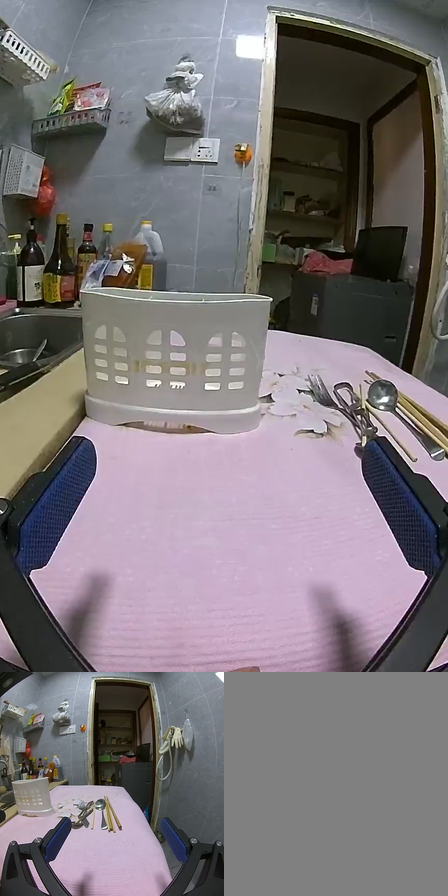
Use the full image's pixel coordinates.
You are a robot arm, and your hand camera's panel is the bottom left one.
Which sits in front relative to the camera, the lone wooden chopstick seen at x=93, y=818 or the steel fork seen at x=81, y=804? lone wooden chopstick
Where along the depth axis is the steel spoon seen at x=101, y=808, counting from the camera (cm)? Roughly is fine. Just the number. 37
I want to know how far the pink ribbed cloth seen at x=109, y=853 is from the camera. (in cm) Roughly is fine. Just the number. 17
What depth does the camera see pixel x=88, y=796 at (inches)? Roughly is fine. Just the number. 20
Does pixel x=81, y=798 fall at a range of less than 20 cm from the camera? no
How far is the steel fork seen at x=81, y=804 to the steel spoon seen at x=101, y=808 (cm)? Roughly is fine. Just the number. 10
